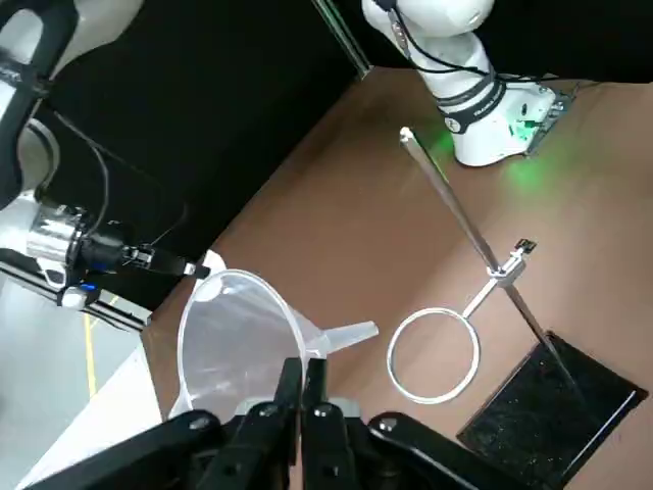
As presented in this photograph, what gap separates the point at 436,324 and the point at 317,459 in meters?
0.66

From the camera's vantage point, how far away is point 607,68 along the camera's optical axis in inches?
29.09

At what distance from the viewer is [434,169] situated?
0.24 m

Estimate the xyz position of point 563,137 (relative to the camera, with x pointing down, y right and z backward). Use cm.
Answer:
(-21.6, 44.8, -74.7)

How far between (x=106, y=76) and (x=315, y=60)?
60.3cm

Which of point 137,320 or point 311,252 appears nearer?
point 311,252

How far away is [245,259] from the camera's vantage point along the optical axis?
3.872 feet

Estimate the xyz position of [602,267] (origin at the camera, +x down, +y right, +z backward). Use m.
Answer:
(0.026, 0.412, -0.589)

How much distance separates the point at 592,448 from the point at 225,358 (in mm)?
502

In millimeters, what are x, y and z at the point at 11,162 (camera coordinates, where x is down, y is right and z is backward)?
(-95, -341, -423)

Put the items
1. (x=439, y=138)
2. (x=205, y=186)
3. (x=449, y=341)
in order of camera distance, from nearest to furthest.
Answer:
(x=449, y=341), (x=439, y=138), (x=205, y=186)

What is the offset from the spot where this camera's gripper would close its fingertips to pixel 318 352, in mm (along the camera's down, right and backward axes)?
(-4, 4, -26)

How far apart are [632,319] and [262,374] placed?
0.55m

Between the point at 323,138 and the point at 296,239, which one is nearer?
the point at 296,239

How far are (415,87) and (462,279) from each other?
653mm

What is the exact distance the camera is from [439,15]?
0.55m

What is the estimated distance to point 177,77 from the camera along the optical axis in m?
1.08

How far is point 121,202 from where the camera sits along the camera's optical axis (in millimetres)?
1157

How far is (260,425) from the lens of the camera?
0.335 ft

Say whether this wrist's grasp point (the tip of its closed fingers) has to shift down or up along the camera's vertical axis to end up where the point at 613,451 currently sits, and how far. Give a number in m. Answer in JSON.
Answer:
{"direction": "down", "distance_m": 0.193}

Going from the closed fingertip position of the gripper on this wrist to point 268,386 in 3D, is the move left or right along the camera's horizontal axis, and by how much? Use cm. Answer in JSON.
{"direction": "left", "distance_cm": 2.4}

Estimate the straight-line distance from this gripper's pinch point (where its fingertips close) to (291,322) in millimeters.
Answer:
27

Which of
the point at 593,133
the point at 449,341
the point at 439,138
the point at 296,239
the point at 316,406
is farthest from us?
the point at 296,239

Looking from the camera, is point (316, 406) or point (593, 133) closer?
point (316, 406)

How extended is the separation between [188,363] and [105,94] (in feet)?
3.48

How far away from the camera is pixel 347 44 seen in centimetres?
126.1

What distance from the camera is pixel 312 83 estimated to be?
4.189ft
